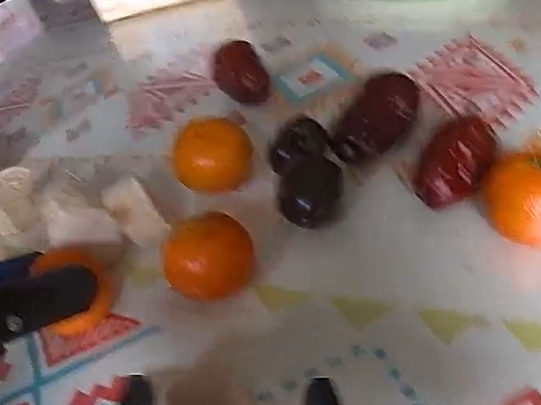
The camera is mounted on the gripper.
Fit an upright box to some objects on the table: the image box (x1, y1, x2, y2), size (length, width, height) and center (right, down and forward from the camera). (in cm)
1. dark purple fruit: [278, 154, 344, 229], [2.6, 2.1, 2.3], [1.7, 0.0, 19.0] cm

